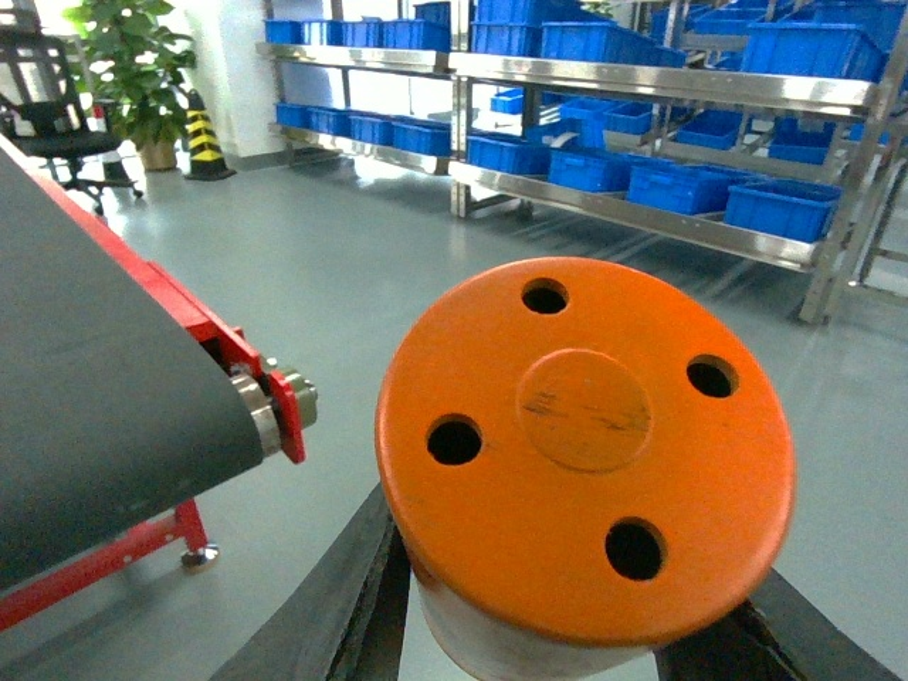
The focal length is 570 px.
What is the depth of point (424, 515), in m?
0.06
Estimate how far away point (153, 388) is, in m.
0.49
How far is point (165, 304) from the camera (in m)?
0.64
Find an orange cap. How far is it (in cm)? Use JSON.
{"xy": [585, 444], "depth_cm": 6.3}
